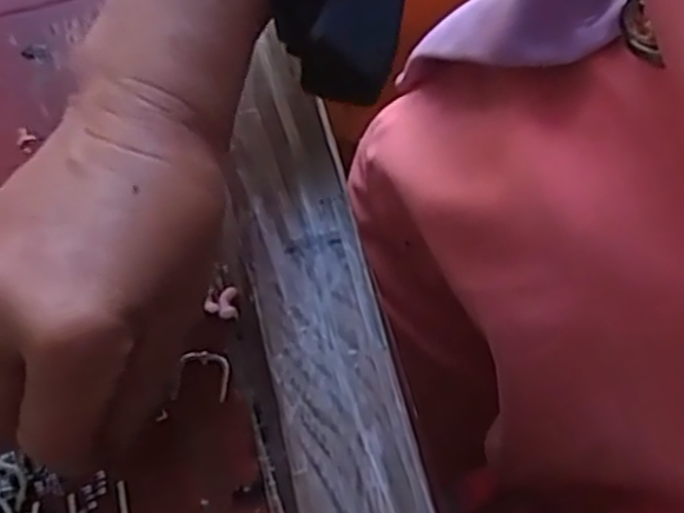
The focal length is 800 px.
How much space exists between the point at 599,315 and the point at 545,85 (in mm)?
92

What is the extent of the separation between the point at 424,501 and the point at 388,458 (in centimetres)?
1.7

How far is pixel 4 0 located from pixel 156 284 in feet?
0.622

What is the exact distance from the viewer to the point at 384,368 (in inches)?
10.40

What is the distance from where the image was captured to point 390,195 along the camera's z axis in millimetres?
389

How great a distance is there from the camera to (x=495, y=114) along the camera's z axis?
1.049 ft

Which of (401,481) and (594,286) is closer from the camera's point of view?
(401,481)

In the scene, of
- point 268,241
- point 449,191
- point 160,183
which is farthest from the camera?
point 449,191

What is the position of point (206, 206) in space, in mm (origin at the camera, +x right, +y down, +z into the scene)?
(-37, -14, 226)

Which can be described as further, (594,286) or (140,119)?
(594,286)

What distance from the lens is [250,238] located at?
11.07 inches

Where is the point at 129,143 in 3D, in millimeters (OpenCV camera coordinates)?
(-57, -31, 220)

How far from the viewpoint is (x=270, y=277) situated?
0.277 m

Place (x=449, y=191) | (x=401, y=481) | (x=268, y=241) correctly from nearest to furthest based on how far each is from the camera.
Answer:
(x=401, y=481)
(x=268, y=241)
(x=449, y=191)

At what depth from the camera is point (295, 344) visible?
0.268 metres

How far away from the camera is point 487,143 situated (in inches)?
12.66

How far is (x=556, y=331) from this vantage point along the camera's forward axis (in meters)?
0.302

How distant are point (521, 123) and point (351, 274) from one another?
0.097m

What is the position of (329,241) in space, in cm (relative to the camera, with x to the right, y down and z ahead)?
(-0.4, -0.5, 27.9)

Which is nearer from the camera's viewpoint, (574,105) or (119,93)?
(119,93)

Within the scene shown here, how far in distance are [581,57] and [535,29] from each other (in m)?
0.022

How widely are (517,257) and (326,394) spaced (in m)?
0.098

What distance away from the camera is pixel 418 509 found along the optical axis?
0.812 feet
